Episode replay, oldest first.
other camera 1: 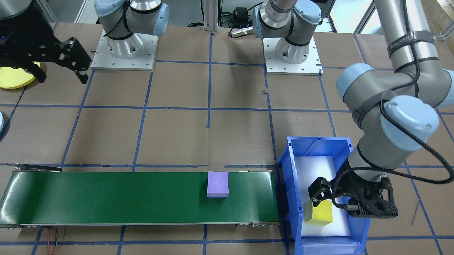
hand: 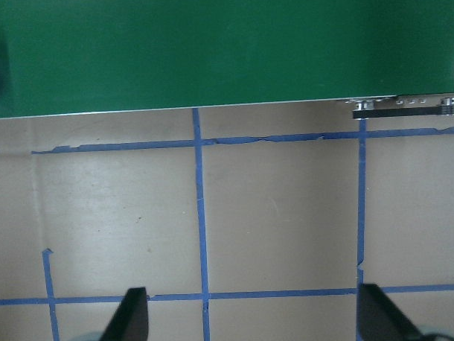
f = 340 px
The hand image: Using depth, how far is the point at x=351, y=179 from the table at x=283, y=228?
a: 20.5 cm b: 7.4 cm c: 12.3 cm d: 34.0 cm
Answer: c
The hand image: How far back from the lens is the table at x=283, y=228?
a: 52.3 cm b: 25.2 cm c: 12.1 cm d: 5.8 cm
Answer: a
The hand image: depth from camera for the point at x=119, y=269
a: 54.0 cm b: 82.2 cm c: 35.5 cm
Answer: a
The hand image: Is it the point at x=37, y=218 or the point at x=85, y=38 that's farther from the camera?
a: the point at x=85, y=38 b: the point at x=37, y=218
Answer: b
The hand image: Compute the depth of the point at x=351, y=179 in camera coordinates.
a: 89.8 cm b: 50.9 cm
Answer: b
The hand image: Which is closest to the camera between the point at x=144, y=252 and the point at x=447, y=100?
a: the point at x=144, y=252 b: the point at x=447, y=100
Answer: b
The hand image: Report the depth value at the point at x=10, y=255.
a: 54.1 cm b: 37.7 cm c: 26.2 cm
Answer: a
